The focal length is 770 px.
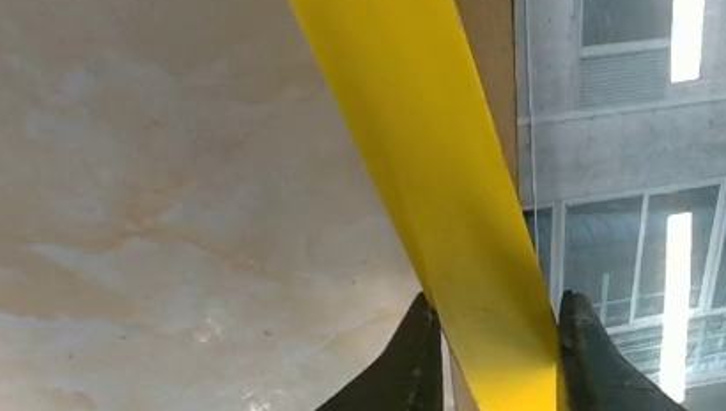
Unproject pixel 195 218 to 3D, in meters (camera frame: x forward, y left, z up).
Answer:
(0.151, 0.030, -0.003)

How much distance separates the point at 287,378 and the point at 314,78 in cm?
7.4

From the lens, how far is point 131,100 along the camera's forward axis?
137mm

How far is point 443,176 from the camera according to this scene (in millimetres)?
111

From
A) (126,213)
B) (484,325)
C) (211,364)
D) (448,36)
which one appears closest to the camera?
(448,36)

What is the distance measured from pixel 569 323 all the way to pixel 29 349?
0.109 metres

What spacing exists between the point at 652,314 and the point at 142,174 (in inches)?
4.42

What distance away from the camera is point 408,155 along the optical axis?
4.27 inches

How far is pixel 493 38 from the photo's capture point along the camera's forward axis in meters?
0.130

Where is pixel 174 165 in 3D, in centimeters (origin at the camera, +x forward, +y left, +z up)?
(14.5, 3.3, 0.7)

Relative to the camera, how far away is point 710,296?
0.545 ft

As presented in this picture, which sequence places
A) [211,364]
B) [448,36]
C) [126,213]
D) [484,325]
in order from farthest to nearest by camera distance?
1. [211,364]
2. [126,213]
3. [484,325]
4. [448,36]

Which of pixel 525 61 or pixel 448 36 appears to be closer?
pixel 448 36

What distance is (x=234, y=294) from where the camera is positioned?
163 mm

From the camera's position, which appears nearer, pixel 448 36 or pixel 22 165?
pixel 448 36

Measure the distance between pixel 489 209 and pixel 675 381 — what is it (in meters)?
0.102

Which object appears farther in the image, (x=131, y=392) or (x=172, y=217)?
(x=131, y=392)

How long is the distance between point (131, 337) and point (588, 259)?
96 millimetres

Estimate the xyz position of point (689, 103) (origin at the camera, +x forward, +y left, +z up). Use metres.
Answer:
(0.136, -0.061, 0.019)

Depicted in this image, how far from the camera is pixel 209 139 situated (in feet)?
0.464

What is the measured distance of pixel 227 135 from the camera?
14.1cm

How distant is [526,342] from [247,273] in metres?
0.060

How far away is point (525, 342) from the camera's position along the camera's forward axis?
5.11 inches
